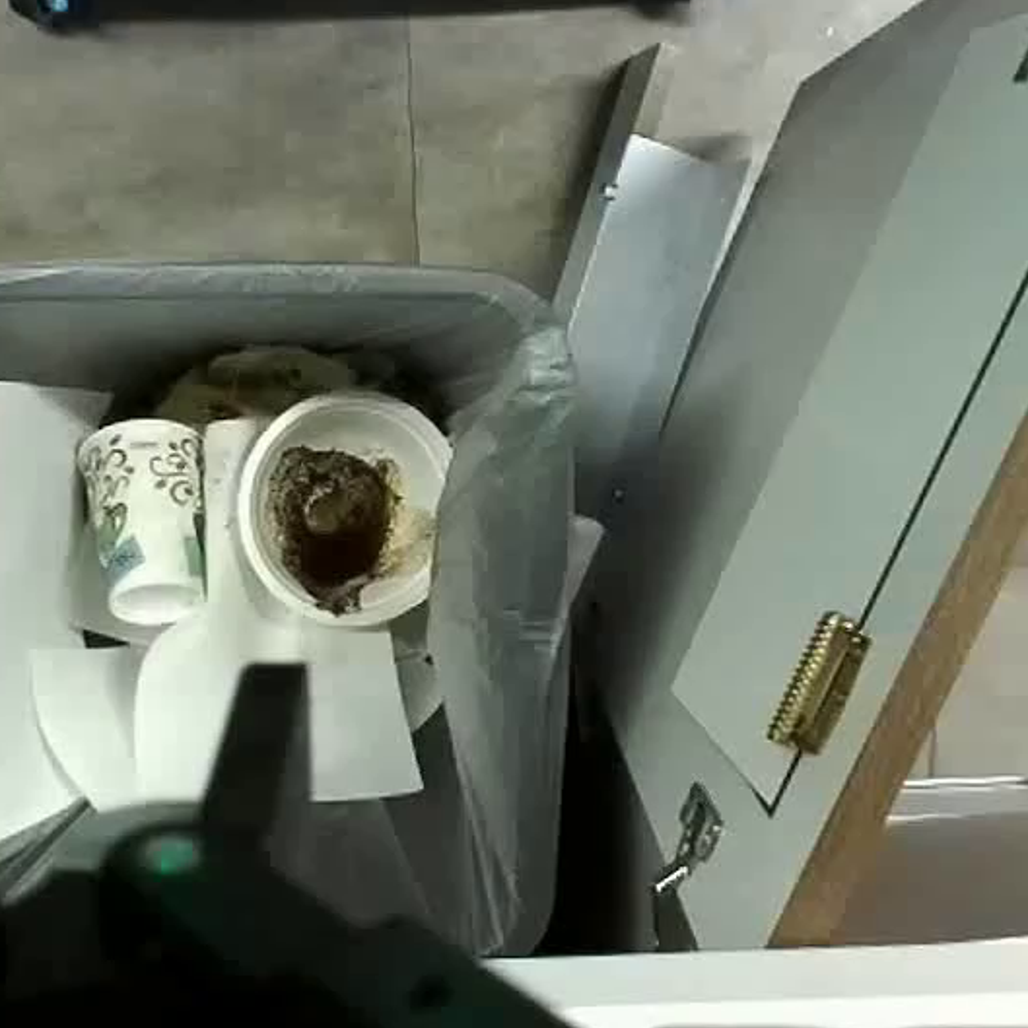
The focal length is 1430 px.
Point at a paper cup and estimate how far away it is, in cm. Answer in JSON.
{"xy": [138, 457], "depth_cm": 92.6}
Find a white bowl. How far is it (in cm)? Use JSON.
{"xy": [362, 424], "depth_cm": 96.6}
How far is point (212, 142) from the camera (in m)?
1.249
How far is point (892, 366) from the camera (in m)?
0.611
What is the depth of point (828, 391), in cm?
67.8
